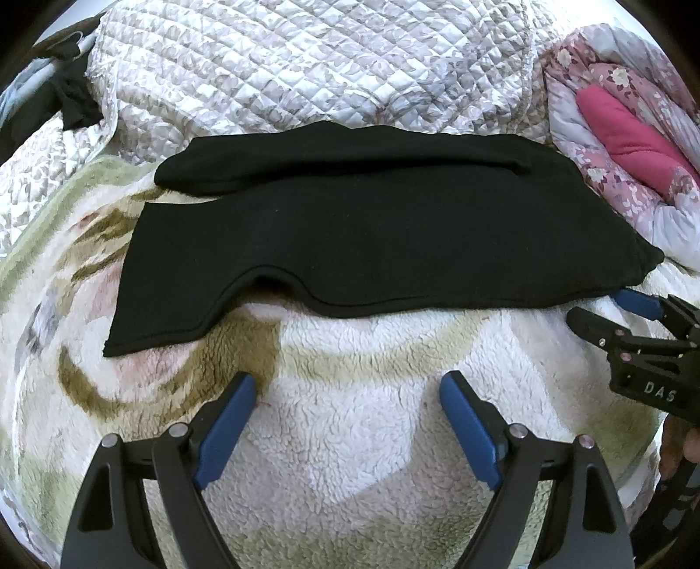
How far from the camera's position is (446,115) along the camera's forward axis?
1.189ft

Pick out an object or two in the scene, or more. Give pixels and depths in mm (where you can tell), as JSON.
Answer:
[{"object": "fleece blanket", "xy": [350, 460], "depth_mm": 92}, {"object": "quilted cover", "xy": [306, 66]}]

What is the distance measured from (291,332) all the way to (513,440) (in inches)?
4.23

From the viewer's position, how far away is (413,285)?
0.141m

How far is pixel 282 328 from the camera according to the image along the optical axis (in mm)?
133

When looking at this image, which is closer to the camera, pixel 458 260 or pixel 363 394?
pixel 363 394

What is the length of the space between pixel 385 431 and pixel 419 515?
0.130ft

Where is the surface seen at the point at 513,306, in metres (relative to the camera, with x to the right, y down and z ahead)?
(0.099, 0.003, 0.137)

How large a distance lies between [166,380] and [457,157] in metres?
0.320

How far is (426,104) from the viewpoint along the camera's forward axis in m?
0.343

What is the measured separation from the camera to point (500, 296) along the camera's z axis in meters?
0.137

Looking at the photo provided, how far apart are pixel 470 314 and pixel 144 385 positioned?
0.187 metres

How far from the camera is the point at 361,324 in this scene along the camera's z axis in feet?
0.438

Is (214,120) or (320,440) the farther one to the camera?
(214,120)

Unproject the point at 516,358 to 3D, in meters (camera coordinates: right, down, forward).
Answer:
(0.088, 0.030, 0.117)

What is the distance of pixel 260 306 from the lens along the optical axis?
0.141 meters

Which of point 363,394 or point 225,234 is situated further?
point 225,234

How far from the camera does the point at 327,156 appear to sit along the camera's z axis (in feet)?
0.762
